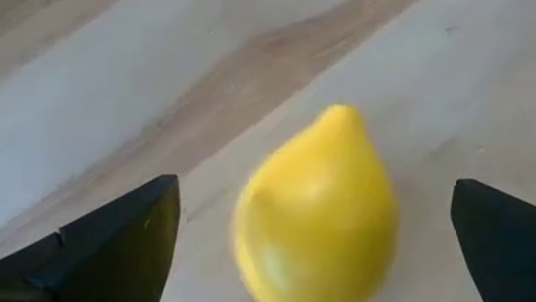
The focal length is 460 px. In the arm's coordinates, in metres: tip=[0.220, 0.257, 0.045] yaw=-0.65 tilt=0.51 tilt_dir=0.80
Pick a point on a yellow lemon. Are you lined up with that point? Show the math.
Yellow lemon: pixel (315, 217)
Spot straight below the gripper: (319, 206)
Gap right in the picture ≈ -0.002 m
Gap up in the picture ≈ -0.003 m
Picture right, in the arm's axes = (cos(yaw), sin(yaw)) = (cos(-0.65), sin(-0.65)) = (0.796, -0.605)
Picture up, in the arm's axes = (-sin(yaw), cos(yaw)) = (0.605, 0.796)
Move = gap right × picture right + gap up × picture up = -0.002 × (0.796, -0.605) + (-0.003) × (0.605, 0.796) = (-0.003, -0.001) m
Target = tip + move = (0.220, 0.257) + (-0.003, -0.001) = (0.217, 0.256) m
Distance to move = √((-0.003)² + (-0.001)²) = 0.003 m
Lined up (within 0.02 m)? 0.003 < 0.02, so yes
